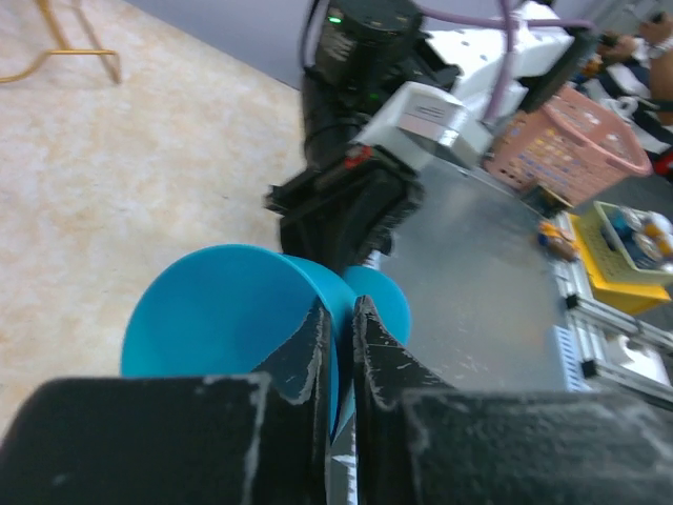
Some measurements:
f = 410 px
Of the spot at [466, 117] and the spot at [404, 275], the one in front from the camera's view is the spot at [466, 117].
The spot at [8, 367] is at a depth of 32 cm.
From the look of it, the spot at [250, 238] is 50 cm from the camera.
The distance between the lens and the spot at [40, 322] is 35 cm.
The 3D distance between the spot at [250, 238] and the spot at [8, 367] comes to 26 cm.
Comparing the spot at [78, 309] and the spot at [345, 199], the more distant object is the spot at [78, 309].
